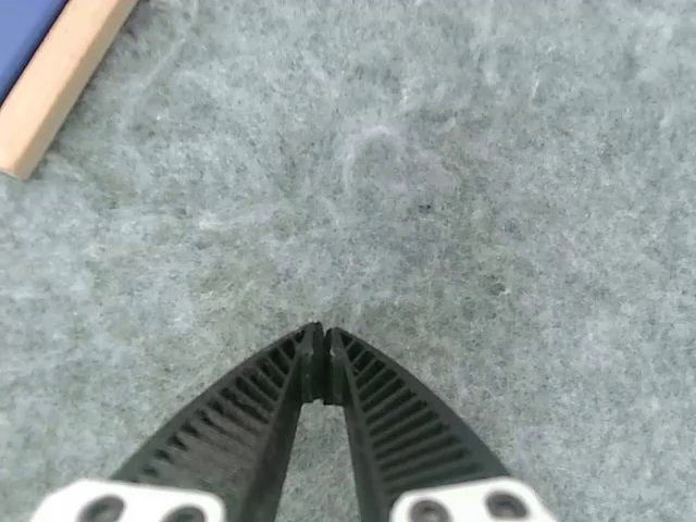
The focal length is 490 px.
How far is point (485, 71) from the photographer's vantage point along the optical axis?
0.155 metres

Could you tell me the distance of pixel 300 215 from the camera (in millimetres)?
136

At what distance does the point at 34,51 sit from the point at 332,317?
4.06 inches

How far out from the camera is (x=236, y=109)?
135 millimetres

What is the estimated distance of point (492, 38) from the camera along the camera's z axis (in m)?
0.157

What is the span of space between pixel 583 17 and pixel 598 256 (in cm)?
8.1

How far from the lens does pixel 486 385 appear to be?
5.63 inches

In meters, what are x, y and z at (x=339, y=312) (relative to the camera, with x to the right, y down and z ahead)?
(-0.001, 0.016, 0.135)

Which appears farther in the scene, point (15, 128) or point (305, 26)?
point (305, 26)

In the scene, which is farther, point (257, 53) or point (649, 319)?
point (649, 319)

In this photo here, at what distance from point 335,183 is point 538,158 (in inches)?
2.61

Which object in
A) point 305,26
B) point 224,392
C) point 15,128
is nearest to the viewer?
point 224,392

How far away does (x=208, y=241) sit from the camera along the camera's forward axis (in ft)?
0.424

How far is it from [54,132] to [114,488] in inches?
3.73

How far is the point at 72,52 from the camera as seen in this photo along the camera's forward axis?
126mm

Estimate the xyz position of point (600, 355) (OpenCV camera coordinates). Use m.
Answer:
(0.079, 0.031, 0.152)

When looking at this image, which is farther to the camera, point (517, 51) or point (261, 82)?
point (517, 51)

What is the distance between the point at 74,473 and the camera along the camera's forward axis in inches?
4.54

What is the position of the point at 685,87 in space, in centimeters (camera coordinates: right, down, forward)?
(12.1, -5.8, 17.3)

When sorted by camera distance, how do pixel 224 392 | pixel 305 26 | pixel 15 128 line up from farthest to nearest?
pixel 305 26, pixel 15 128, pixel 224 392

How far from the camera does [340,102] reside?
14.2 cm

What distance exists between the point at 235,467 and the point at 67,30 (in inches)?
4.56

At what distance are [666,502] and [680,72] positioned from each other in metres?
0.144
